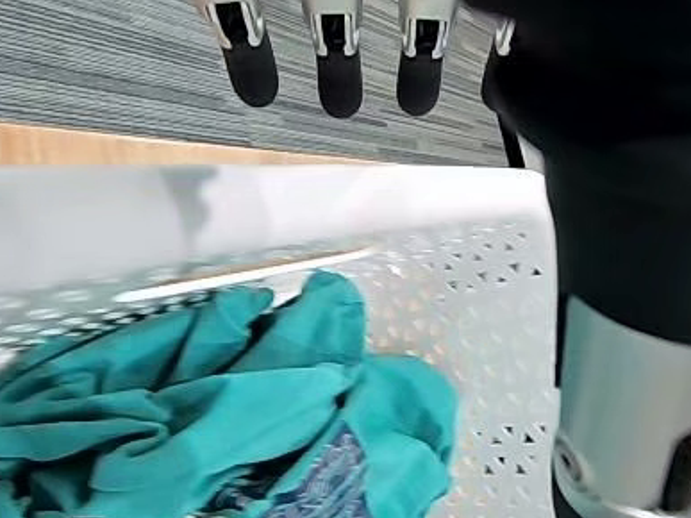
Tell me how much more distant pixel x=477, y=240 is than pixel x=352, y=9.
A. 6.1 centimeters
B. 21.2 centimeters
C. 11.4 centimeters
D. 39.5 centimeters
C. 11.4 centimeters

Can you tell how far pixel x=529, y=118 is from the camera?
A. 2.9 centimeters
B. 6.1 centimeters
B. 6.1 centimeters

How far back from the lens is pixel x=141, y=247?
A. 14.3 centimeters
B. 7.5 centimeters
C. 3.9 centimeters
A. 14.3 centimeters

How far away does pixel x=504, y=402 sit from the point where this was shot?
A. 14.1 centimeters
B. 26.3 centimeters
B. 26.3 centimeters

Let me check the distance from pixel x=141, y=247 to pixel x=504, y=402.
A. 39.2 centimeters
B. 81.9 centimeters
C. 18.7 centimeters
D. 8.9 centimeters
C. 18.7 centimeters

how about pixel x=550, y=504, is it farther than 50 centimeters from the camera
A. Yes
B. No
B. No

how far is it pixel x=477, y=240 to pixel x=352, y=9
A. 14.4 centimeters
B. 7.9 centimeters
A. 14.4 centimeters

